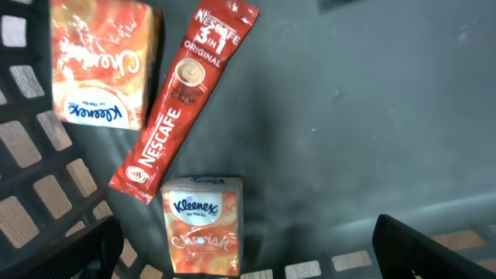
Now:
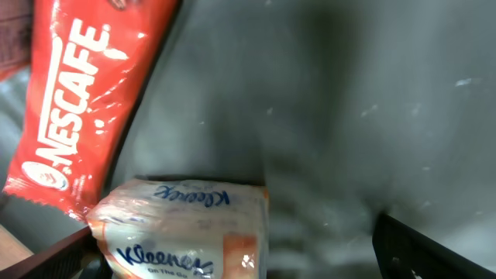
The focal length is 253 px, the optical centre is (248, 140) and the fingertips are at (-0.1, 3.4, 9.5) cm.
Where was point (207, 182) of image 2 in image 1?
[213, 177]
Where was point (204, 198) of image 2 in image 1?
[213, 181]
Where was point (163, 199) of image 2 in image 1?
[194, 182]
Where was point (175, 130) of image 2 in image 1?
[199, 153]
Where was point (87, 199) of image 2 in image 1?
[152, 188]
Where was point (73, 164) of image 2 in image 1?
[152, 167]
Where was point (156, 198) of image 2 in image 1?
[190, 182]
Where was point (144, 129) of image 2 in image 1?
[184, 152]
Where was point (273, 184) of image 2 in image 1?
[246, 179]
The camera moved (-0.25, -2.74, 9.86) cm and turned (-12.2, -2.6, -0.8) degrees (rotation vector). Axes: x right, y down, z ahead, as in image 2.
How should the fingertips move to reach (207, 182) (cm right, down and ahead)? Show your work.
Match in image 1: (213, 177)
Lens distortion: small
Without the rotation = (213, 177) rotated by (12.2, 2.6, 0.8) degrees = (225, 122)
Disparity in y = 122 - 182 = -60 px
Pixels from centre = 122 - 140 = -18 px
Depth = (focal length * move down - pixels from centre * move ahead) / disparity = (253 * (-2.74) - (-18) * 9.86) / (-60) = (-693.22 - (-177.48)) / (-60) = -515.74 / (-60) = 8.6 cm
Right of the camera = (x - centre x) * depth / focal length = (207 - 248) * 8.6 / 253 = -1.4 cm
Down from the camera = (y - centre y) * depth / focal length = (182 - 140) * 8.6 / 253 = 1.4 cm
Offset = (right, down, depth) - fingertips = (-1.4, 1.4, 8.6) - (-0.1, 3.4, 9.5) = (-1.3, -2.0, -0.9) cm
Would the fingertips close on that exact spot? no
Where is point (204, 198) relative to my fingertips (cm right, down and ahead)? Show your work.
Match in image 1: (213, 181)
Lens distortion: small
Without the rotation = (213, 181) rotated by (12.2, 2.6, 0.8) degrees = (225, 126)
Disparity in y = 126 - 198 = -72 px
Pixels from centre = 126 - 140 = -14 px
Depth = (focal length * move down - pixels from centre * move ahead) / disparity = (253 * (-2.74) - (-14) * 9.86) / (-72) = (-693.22 - (-138.04)) / (-72) = -555.18 / (-72) = 7.7 cm
Right of the camera = (x - centre x) * depth / focal length = (204 - 248) * 7.7 / 253 = -1.3 cm
Down from the camera = (y - centre y) * depth / focal length = (198 - 140) * 7.7 / 253 = 1.8 cm
Offset = (right, down, depth) - fingertips = (-1.3, 1.8, 7.7) - (-0.1, 3.4, 9.5) = (-1.2, -1.6, -1.8) cm
Would the fingertips close on that exact spot? no
